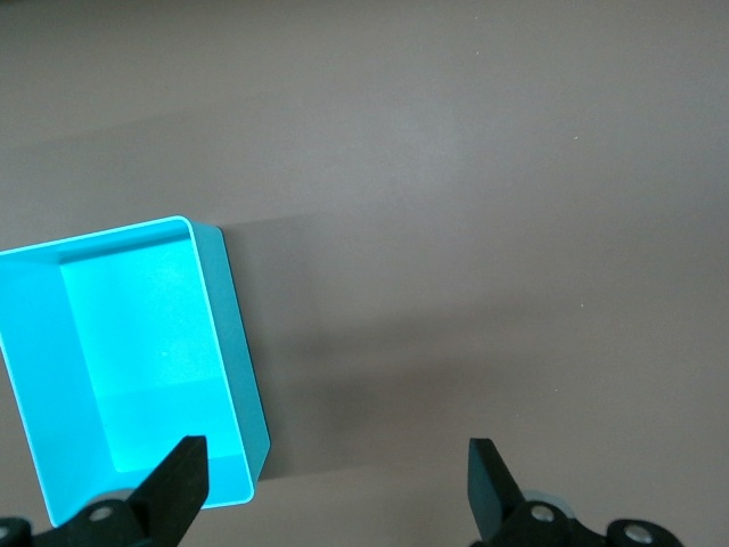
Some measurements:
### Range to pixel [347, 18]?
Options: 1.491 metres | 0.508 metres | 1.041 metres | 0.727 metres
0.508 metres

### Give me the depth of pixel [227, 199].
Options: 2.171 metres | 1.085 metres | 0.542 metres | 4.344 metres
0.542 metres

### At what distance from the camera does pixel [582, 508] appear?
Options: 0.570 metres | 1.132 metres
0.570 metres

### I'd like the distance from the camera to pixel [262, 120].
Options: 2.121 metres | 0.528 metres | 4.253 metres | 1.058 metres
0.528 metres

